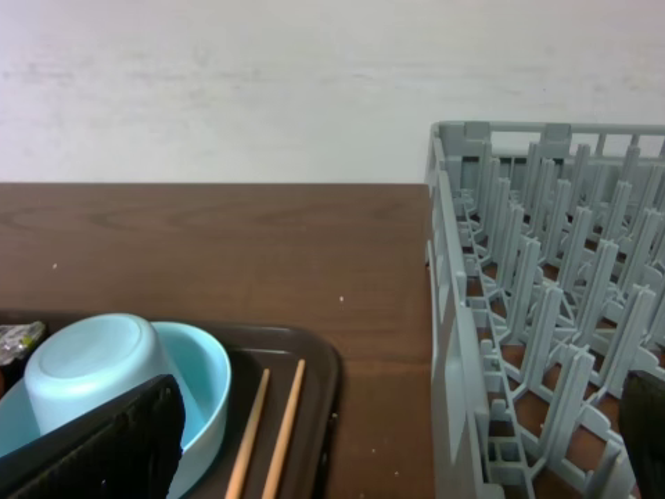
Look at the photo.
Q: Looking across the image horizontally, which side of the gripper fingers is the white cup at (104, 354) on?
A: left
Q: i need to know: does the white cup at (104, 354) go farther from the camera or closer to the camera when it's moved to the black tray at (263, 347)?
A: farther
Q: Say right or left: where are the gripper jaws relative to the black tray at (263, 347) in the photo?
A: right
